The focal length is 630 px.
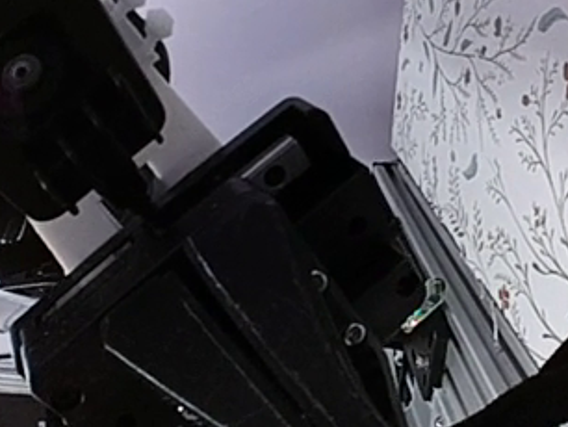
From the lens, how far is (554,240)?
26.2 centimetres

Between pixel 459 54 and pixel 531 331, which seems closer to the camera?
pixel 531 331

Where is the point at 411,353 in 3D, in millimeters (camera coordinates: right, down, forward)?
(95, 109, 473)

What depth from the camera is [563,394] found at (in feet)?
0.292

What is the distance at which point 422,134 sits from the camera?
494mm

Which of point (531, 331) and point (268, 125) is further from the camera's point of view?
point (531, 331)

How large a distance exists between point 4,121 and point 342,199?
0.304 ft

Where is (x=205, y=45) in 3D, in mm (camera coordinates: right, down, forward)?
(-86, -174, 649)

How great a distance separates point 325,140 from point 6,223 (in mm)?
110

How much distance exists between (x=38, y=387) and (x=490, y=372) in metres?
0.270

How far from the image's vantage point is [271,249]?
0.128 meters

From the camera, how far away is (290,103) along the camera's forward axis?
159 millimetres

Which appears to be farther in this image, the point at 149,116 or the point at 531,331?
the point at 531,331

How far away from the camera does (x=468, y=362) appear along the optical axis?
0.376 metres

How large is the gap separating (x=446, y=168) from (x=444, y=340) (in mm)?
120

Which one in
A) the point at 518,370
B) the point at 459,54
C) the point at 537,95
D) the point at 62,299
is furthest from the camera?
the point at 459,54

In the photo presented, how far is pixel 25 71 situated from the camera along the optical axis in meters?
0.097

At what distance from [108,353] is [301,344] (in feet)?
0.165

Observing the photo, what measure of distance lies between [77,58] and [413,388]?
446 millimetres

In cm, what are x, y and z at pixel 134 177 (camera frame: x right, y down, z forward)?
(-3.4, -0.8, 14.0)

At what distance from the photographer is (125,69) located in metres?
0.108

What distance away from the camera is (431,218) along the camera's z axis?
0.463 m

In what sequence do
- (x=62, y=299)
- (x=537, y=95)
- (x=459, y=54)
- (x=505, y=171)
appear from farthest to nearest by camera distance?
(x=459, y=54), (x=505, y=171), (x=537, y=95), (x=62, y=299)
